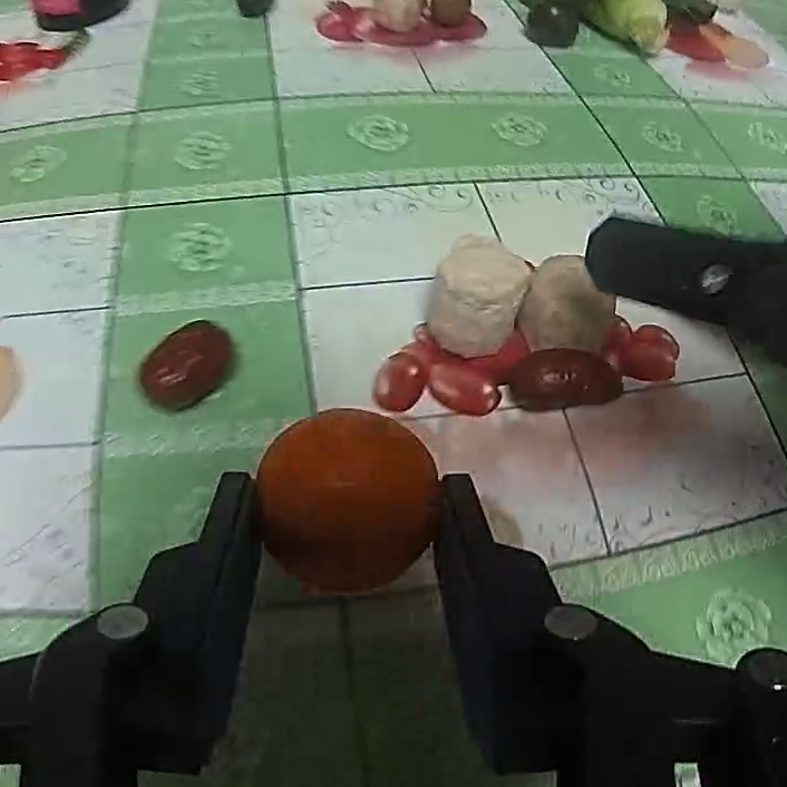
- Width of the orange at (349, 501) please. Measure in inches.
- 1.2 in
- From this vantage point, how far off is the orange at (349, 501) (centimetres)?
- 10.4 cm
